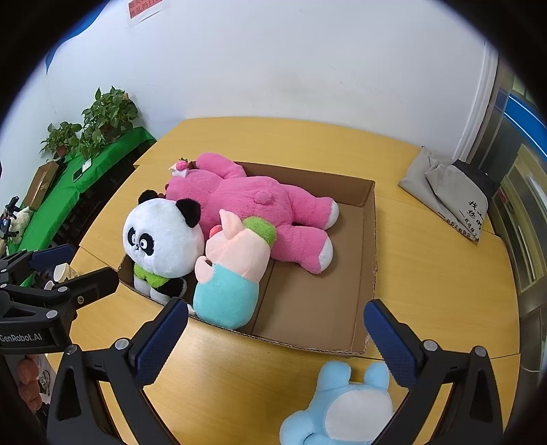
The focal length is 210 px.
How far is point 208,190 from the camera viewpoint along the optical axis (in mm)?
358

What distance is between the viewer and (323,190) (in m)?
0.422

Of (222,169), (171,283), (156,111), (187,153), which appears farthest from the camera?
(156,111)

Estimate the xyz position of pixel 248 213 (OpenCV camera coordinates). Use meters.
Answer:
(-0.040, -0.035, 0.311)

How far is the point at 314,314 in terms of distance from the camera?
1.018 feet

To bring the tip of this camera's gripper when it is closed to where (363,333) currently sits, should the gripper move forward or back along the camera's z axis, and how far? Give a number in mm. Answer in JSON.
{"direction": "forward", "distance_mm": 133}

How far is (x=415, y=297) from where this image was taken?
12.47 inches

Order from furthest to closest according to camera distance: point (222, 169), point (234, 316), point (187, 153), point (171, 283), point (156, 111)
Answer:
point (156, 111), point (187, 153), point (222, 169), point (171, 283), point (234, 316)

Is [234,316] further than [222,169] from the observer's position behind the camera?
No

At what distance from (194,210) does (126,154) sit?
1055 mm

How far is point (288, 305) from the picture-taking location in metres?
0.321

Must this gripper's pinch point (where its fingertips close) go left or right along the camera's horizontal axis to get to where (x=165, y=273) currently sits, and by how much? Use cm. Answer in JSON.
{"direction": "left", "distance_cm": 17.1}

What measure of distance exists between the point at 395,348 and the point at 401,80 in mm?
832

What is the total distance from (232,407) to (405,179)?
635mm

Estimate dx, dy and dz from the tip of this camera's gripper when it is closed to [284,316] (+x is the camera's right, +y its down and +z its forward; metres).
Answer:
(0.014, 0.086, 0.181)

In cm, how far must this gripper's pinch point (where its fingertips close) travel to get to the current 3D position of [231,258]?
13.8

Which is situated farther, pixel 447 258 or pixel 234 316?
pixel 447 258

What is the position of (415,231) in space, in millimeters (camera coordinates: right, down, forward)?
(323, -13, 404)

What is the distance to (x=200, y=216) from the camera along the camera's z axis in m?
0.317

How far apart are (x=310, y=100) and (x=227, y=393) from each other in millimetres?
880

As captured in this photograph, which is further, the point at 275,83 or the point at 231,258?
the point at 275,83

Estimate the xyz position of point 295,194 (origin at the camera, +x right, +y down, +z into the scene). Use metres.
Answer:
(0.034, -0.069, 0.342)

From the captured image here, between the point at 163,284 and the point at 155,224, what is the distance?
0.106 m

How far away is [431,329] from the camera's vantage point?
27.5 centimetres

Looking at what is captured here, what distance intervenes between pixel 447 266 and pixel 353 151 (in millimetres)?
433

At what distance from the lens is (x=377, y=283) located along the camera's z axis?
13.59 inches

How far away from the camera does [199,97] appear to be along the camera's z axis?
0.726 metres
